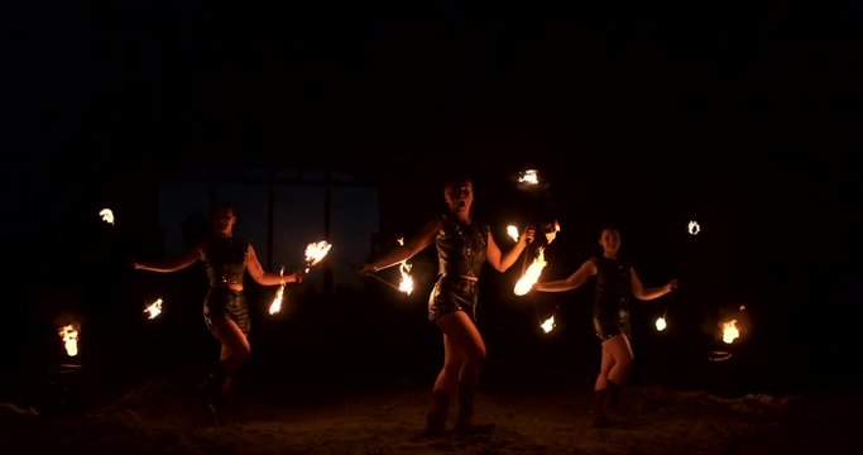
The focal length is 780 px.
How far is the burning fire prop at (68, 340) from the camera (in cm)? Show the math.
Edges: (69, 324), (71, 357)
True span ≈ 35.8 cm
Apparent span = √((71 − 69)² + (357 − 324)²) = 33 px
Depth = focal length × true span / apparent span = 780 × 35.8 / 33 = 846.2 cm
